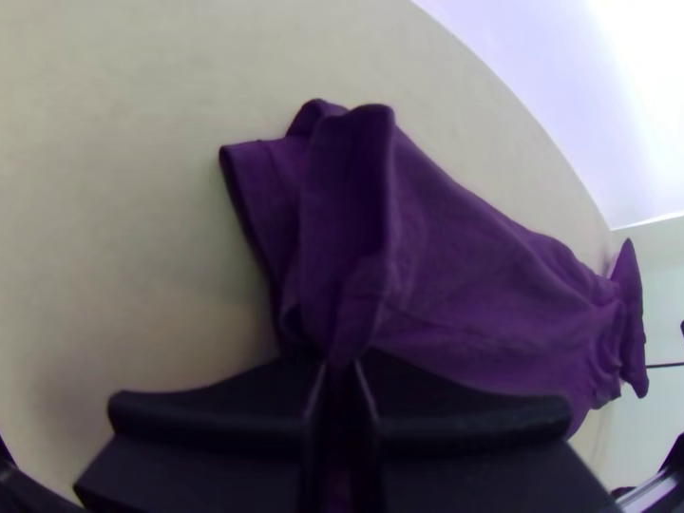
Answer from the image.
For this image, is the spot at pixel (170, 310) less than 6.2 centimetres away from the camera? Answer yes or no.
no
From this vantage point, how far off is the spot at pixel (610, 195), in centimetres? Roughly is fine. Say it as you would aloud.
sixty-two centimetres
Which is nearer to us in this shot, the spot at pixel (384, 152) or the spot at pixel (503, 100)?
the spot at pixel (384, 152)
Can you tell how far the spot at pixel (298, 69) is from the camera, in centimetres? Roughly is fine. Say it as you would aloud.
fifteen centimetres
